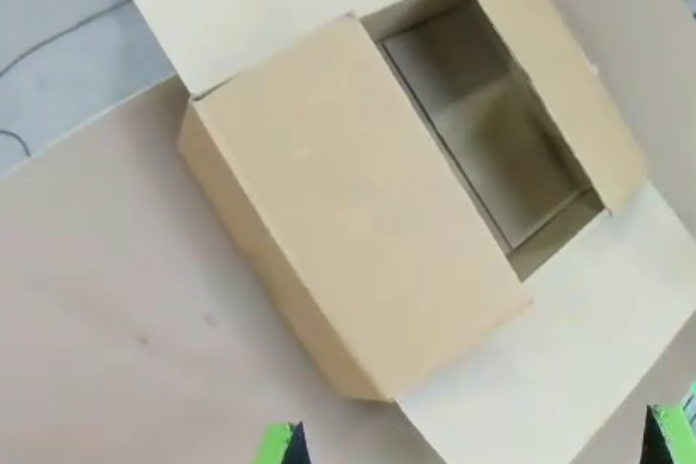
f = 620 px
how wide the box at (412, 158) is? ~234 mm
